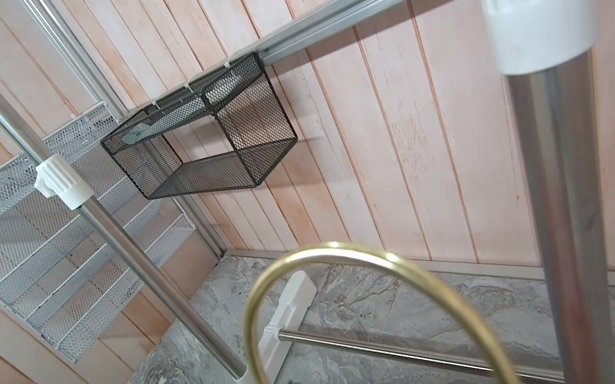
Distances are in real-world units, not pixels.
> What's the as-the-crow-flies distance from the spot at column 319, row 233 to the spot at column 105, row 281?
42.3 centimetres
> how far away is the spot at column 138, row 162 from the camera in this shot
65.7 centimetres
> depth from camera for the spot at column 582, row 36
10.6 centimetres
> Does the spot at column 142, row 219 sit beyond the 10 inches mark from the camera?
yes
